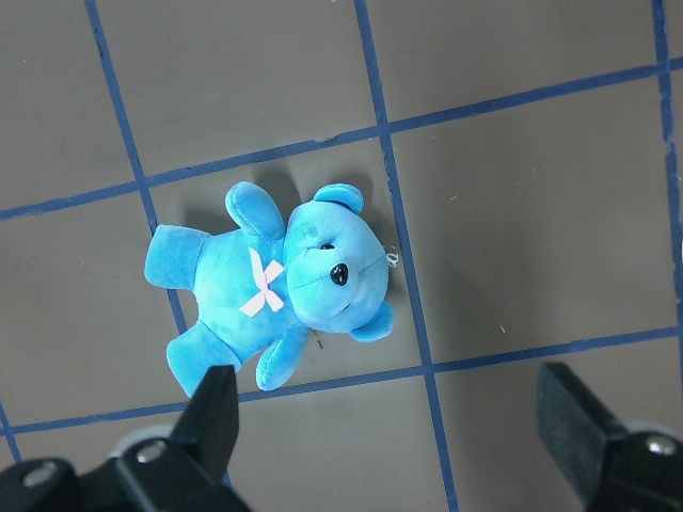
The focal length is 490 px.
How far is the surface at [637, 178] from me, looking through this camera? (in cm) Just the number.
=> 42.9
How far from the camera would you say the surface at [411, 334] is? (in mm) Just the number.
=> 468
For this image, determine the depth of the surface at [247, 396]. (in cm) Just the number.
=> 49.4
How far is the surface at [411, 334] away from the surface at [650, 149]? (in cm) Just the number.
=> 26.4
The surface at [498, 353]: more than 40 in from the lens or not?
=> No.
